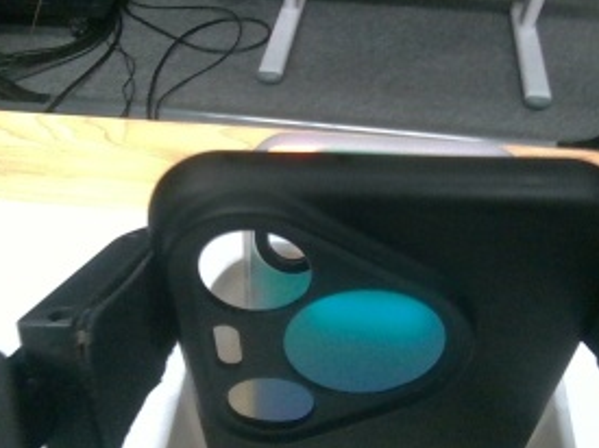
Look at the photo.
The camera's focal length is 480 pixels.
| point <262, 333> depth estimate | 0.084 m |
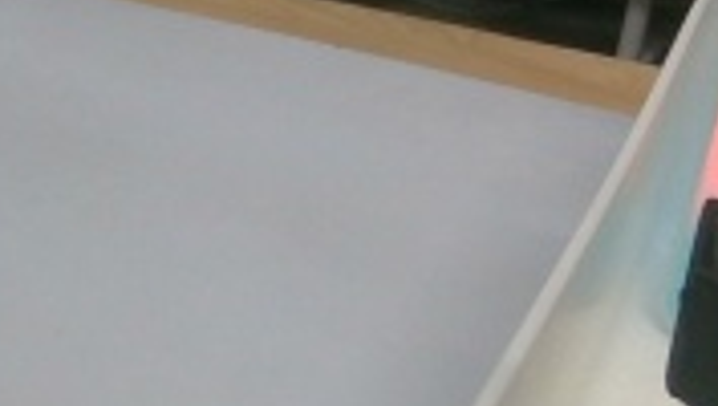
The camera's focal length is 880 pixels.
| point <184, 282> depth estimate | 0.304 m |
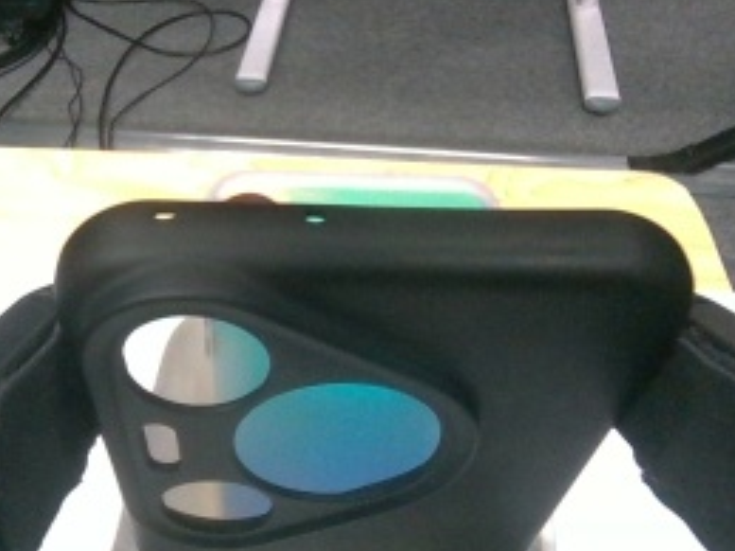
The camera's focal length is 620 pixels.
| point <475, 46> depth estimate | 1.479 m |
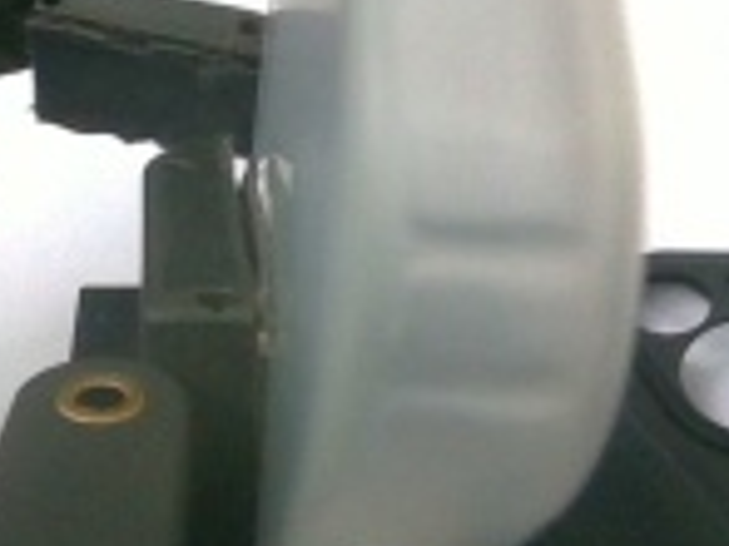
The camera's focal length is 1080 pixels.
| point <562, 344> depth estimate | 0.050 m |
